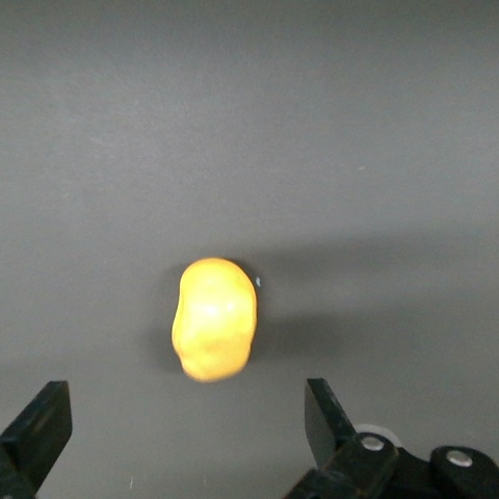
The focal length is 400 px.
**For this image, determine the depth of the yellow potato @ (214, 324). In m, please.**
Roughly 0.284 m.

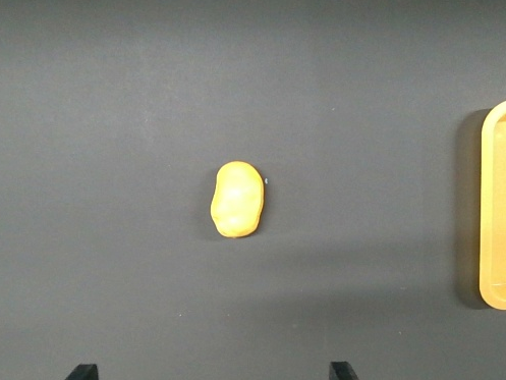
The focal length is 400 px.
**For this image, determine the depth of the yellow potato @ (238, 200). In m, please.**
Roughly 0.462 m.

